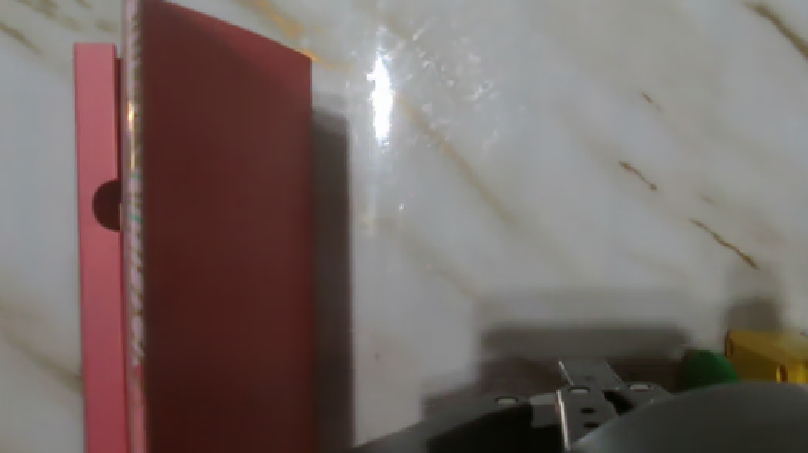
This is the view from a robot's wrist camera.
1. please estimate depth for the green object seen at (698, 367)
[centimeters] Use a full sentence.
The picture puts the green object seen at (698, 367) at a depth of 30.5 centimetres.
